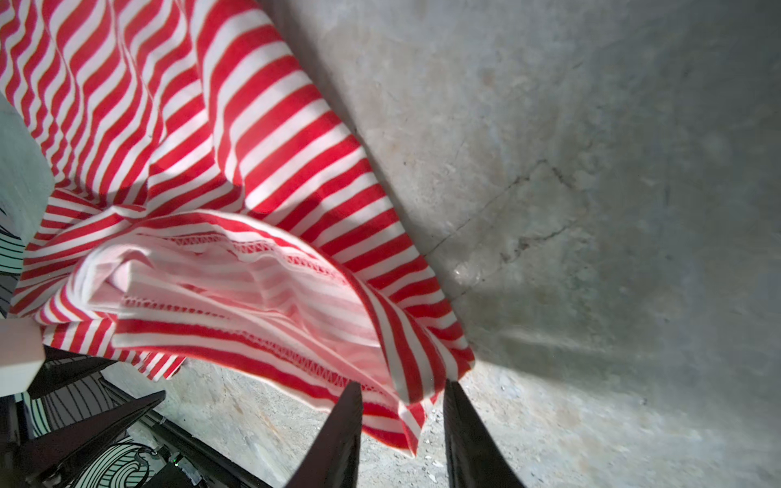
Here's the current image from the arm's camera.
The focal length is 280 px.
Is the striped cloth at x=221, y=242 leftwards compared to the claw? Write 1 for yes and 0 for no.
1
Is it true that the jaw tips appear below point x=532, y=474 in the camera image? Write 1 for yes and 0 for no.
0.
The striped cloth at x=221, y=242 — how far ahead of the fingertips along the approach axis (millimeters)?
About 43 mm.
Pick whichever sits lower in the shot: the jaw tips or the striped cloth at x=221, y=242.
The jaw tips.
